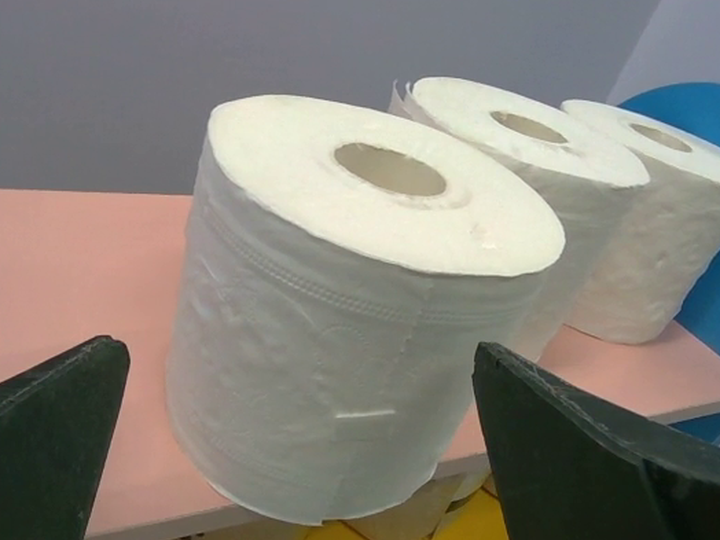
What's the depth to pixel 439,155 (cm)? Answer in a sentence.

The distance from the camera to pixel 439,155 is 20 centimetres.

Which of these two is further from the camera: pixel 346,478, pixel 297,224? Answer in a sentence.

Of pixel 346,478 and pixel 297,224, the more remote from the camera is pixel 346,478.

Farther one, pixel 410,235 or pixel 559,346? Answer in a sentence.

Between pixel 410,235 and pixel 559,346, the greater distance from the camera belongs to pixel 559,346.

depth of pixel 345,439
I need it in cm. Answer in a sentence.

Looking through the camera, pixel 345,439 is about 17 centimetres away.

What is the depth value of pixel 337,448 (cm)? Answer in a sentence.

The picture puts pixel 337,448 at a depth of 17 centimetres.

